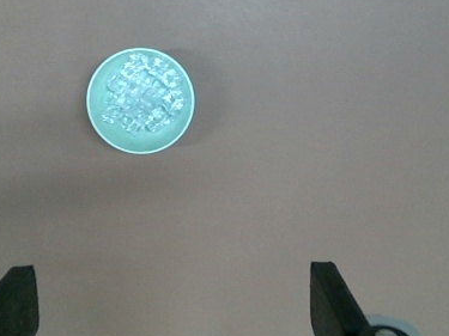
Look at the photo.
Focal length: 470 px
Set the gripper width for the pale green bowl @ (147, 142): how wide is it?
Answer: 14 centimeters
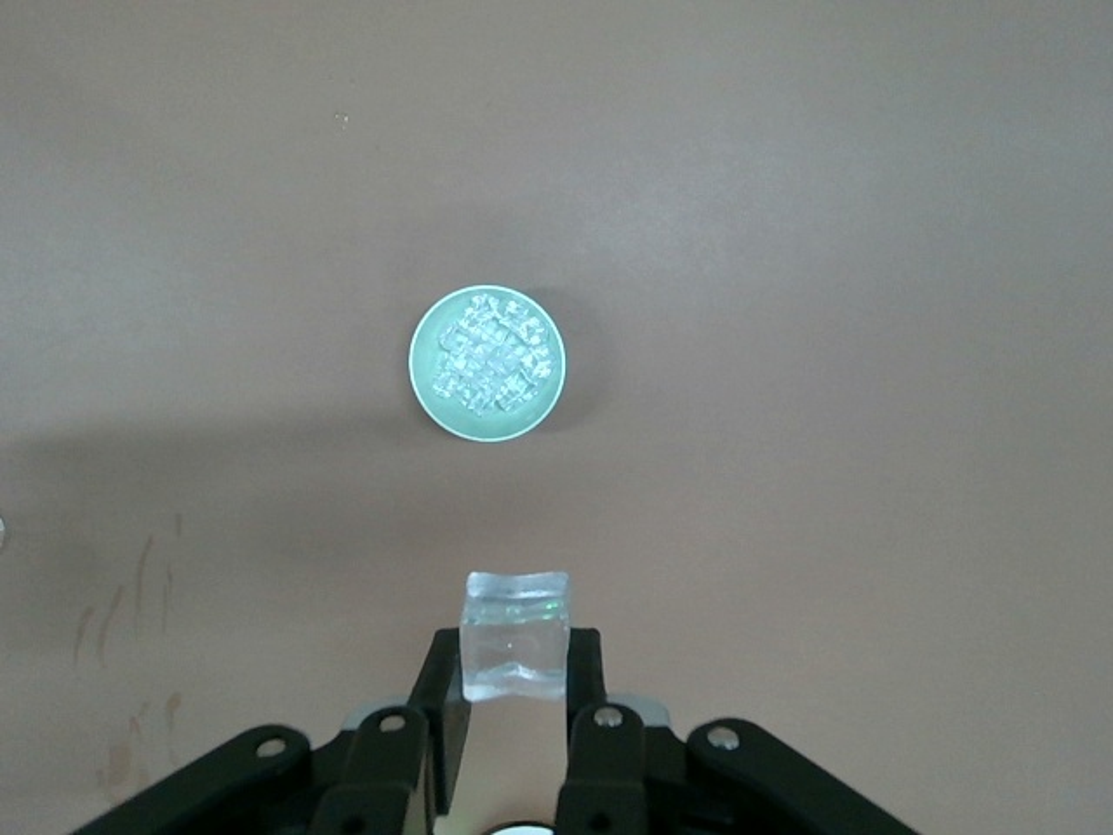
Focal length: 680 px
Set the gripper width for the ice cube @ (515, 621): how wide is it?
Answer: 2 centimeters
